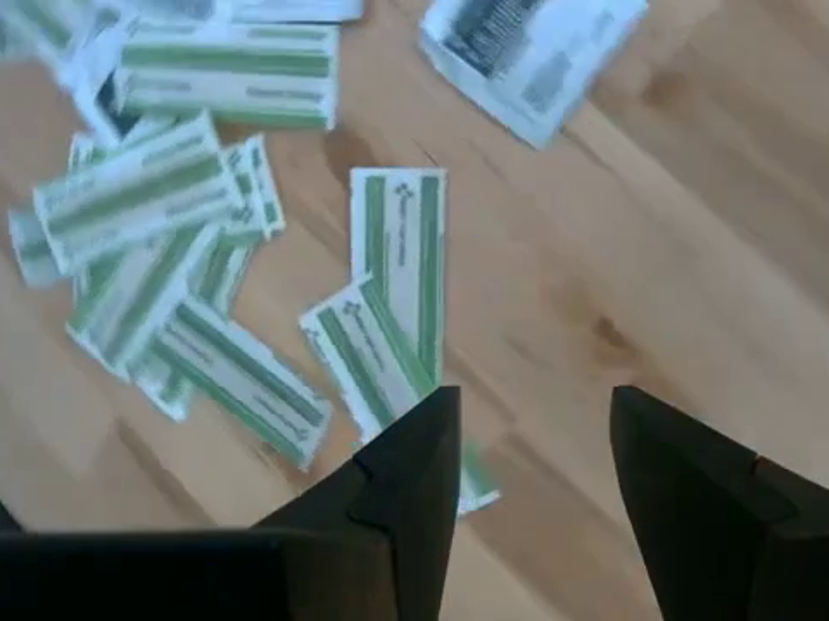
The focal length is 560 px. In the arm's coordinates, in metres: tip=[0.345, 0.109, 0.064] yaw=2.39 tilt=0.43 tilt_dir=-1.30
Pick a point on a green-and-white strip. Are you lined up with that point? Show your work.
Green-and-white strip: pixel (228, 363)
Going straight down, the gripper lands at: (607, 341)
Error right in the image ≈ -0.146 m
Error up in the image ≈ -0.018 m
Image right, in the arm's axes = (cos(yaw), sin(yaw)) = (cos(2.39), sin(2.39)) = (-0.731, 0.683)
Image up, in the arm's axes = (-sin(yaw), cos(yaw)) = (-0.683, -0.731)
Move = error right × image right + error up × image up = -0.146 × (-0.731, 0.683) + (-0.018) × (-0.683, -0.731) = (0.119, -0.087) m
Goal = tip + move = (0.345, 0.109) + (0.119, -0.087) = (0.464, 0.022) m
Length of the move = √(0.119² + (-0.087)²) = 0.147 m
Lined up (within 0.02 m)? 0.147 ≥ 0.02, so no
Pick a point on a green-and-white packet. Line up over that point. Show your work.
Green-and-white packet: pixel (251, 71)
Going straight down, the gripper lands at: (607, 341)
Error right in the image ≈ -0.126 m
Error up in the image ≈ 0.091 m
Image right, in the arm's axes = (cos(yaw), sin(yaw)) = (cos(2.39), sin(2.39)) = (-0.731, 0.683)
Image up, in the arm's axes = (-sin(yaw), cos(yaw)) = (-0.683, -0.731)
Move = error right × image right + error up × image up = -0.126 × (-0.731, 0.683) + 0.091 × (-0.683, -0.731) = (0.030, -0.153) m
Goal = tip + move = (0.345, 0.109) + (0.030, -0.153) = (0.375, -0.044) m
Length of the move = √(0.030² + (-0.153)²) = 0.156 m
Lined up before the move (within 0.02 m)? 0.156 ≥ 0.02, so no
